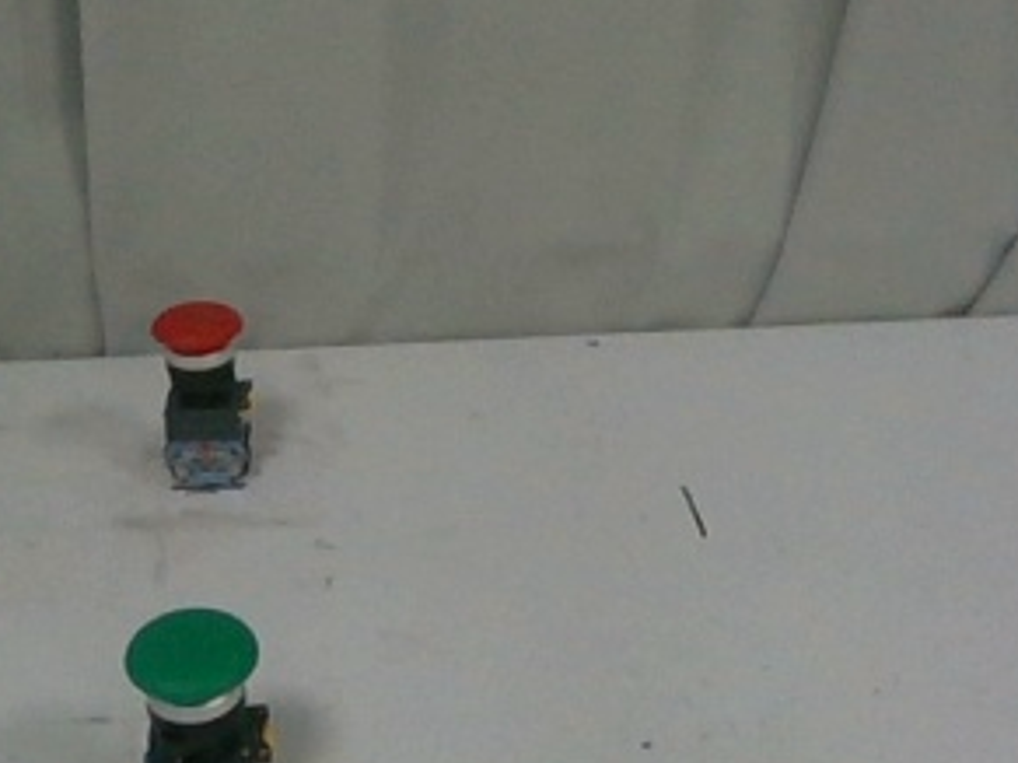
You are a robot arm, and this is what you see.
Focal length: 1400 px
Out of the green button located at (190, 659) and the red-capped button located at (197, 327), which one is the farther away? The red-capped button.
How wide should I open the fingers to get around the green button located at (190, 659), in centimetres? 3.7cm.
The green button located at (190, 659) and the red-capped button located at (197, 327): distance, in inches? 8.2in.
